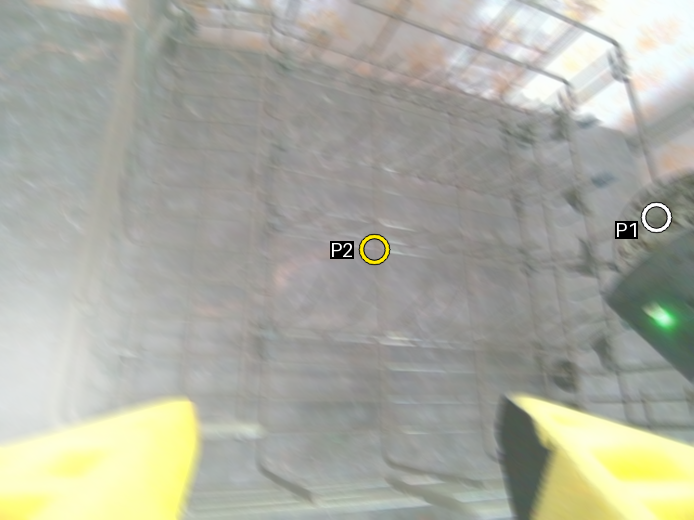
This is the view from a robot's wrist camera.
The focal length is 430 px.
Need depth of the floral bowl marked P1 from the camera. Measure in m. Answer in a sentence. The floral bowl marked P1 is at a depth of 0.354 m.
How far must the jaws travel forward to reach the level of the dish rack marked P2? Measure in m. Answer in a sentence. In the pointing direction, the distance still to close between the jaws and the dish rack marked P2 is 0.356 m.
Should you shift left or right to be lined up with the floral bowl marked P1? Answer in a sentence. The floral bowl marked P1 is positioned to the gripper's right.
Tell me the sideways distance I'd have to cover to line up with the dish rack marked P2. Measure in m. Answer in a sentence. The lateral shift required before the jaws line up with the dish rack marked P2 is 0.029 m to the right.
